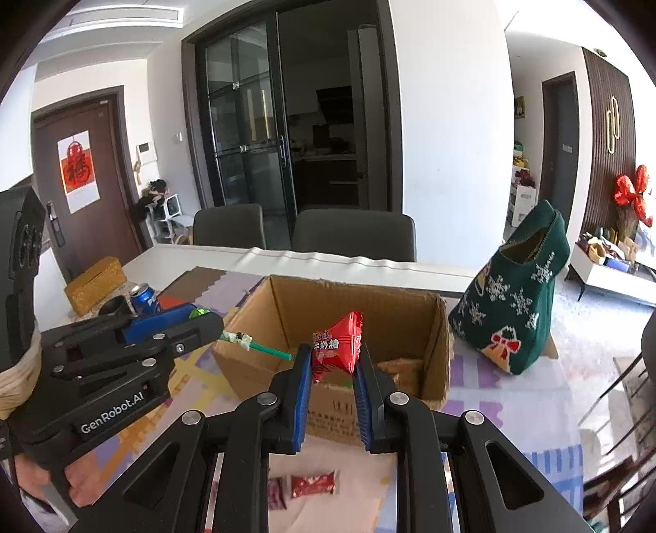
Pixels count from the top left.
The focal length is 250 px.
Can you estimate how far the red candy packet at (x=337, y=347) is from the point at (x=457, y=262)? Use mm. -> 1474 millimetres
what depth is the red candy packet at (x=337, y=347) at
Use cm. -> 10.7 centimetres
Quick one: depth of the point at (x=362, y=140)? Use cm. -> 141.6 centimetres
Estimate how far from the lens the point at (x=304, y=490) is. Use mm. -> 214 millimetres
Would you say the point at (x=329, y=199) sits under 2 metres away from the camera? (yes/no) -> no
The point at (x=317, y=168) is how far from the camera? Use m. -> 3.317 metres
